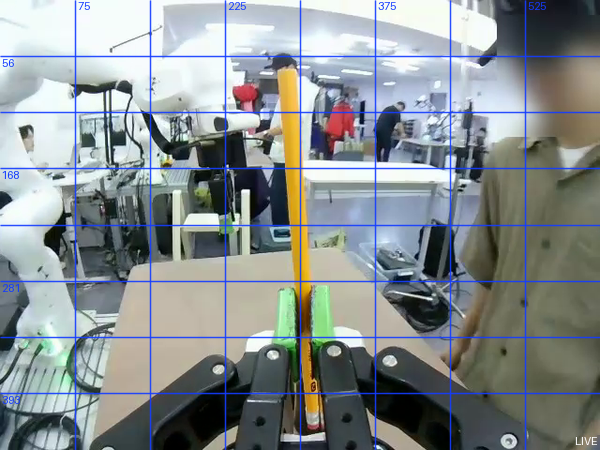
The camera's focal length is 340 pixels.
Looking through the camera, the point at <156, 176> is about 2.21 m away.
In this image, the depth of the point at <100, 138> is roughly 2.54 m.
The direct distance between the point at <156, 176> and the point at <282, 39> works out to 4.04 m.
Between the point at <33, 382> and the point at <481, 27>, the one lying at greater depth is the point at <481, 27>.
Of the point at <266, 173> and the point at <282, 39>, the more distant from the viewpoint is the point at <282, 39>.
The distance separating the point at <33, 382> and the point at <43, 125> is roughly 3.46 m.
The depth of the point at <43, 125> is 2.80 m.
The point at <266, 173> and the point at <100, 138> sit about 1.64 m from each other.
